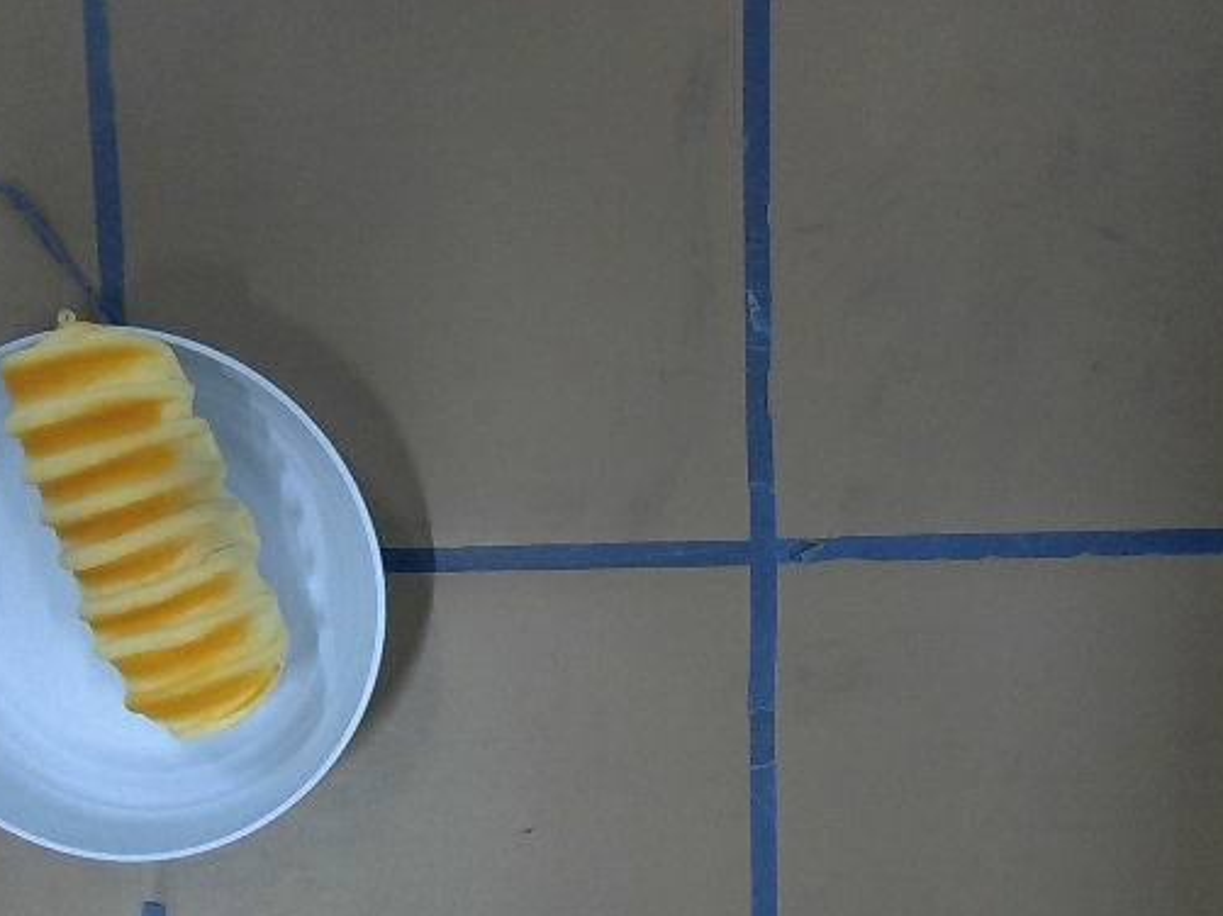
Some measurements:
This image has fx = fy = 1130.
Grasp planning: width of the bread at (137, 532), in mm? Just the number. 61
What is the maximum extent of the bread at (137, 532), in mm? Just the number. 149
